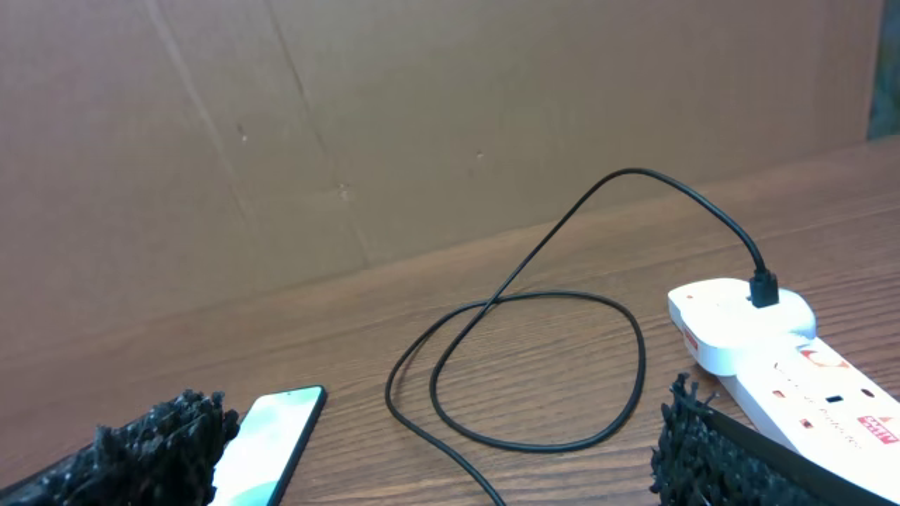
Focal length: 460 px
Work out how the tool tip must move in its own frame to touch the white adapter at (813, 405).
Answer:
Right 20.2 centimetres, down 11.0 centimetres, forward 12.2 centimetres
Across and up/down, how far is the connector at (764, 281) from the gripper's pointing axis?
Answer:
Right 19.2 centimetres, down 6.0 centimetres
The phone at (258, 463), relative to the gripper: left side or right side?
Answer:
Left
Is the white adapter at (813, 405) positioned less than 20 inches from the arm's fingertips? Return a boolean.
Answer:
True
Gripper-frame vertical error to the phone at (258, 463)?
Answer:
Down 23.3 centimetres
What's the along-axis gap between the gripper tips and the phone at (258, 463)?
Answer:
Approximately 18.6 centimetres
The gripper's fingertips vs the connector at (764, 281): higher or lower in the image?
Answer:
Lower
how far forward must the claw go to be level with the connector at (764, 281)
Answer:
Approximately 17.2 centimetres
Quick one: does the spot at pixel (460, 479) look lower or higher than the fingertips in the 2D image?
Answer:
Lower
